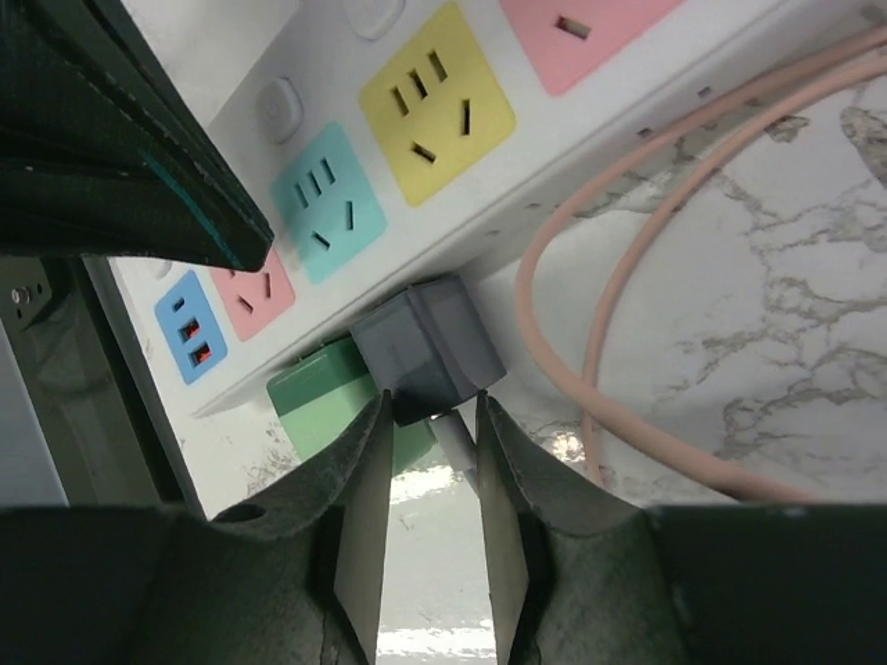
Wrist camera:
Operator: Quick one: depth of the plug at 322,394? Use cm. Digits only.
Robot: 16.5
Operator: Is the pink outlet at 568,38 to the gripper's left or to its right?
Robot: right
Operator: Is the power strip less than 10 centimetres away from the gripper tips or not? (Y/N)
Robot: Y
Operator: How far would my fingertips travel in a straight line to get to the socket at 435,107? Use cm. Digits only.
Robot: 7.7
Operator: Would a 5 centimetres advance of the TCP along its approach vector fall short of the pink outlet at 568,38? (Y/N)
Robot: N
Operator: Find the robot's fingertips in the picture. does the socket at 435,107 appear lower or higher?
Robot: higher
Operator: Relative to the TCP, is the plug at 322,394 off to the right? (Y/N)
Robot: N
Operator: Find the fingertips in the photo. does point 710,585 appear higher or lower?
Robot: lower
